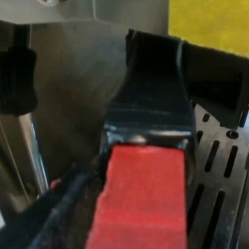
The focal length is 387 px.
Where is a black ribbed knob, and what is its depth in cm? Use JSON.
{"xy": [12, 79], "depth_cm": 16.4}
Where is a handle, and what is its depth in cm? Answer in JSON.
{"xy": [149, 115], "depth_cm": 11.3}
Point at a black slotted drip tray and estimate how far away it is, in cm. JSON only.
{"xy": [213, 162], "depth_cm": 30.6}
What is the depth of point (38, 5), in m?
0.124
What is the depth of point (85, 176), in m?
0.107
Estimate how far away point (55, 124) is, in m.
0.222
